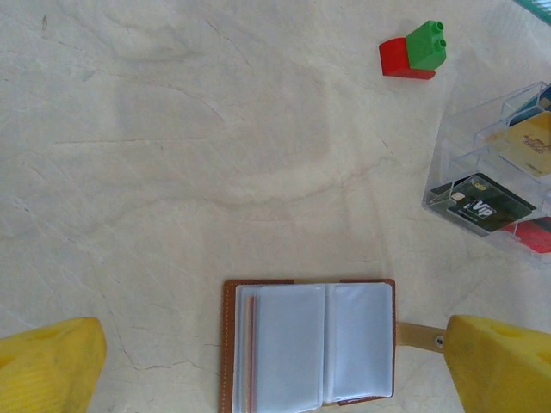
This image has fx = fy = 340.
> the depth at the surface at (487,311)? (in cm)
36.3
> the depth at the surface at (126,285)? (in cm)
23.1
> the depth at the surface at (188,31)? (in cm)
26.3
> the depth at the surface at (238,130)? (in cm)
27.2
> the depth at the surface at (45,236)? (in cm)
21.5
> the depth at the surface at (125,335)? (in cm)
22.7
